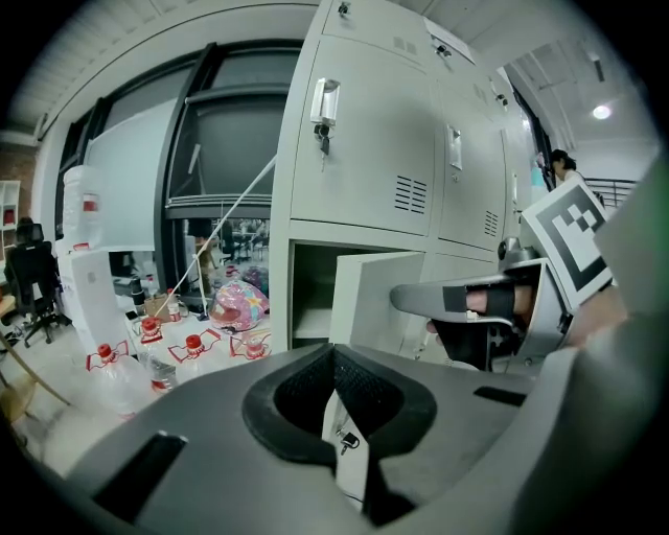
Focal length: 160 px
Out of the point at 330,134 and the point at 408,160, closest to the camera is the point at 330,134.
Seen from the camera, the point at 346,364 lies at a depth of 0.089 m.
Between the point at 227,192 and the point at 447,294, the object deeper in the scene is the point at 227,192.
The picture puts the point at 416,186 at a depth of 0.254 m.
The range from the camera to the point at 286,209 is 0.226 m.
